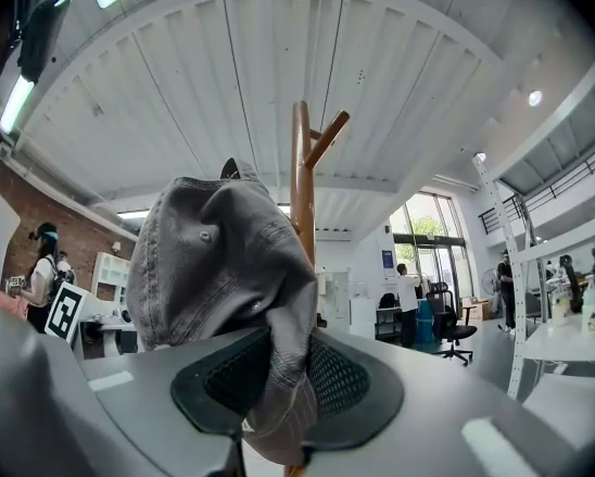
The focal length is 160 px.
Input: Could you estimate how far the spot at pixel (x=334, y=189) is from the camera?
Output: ~2.13 m
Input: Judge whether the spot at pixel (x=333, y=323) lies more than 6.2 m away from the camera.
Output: no
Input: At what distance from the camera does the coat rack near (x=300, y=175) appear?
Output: ~0.22 m
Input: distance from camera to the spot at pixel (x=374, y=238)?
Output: ~4.00 m
